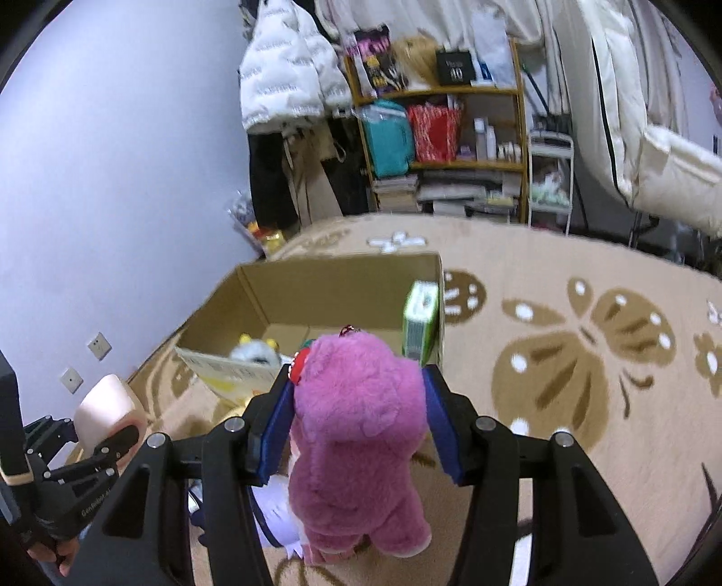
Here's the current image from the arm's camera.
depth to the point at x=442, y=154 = 1.00 m
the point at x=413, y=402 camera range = 0.10 m
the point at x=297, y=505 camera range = 0.08 m
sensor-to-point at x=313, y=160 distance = 1.11 m
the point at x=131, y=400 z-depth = 0.16 m
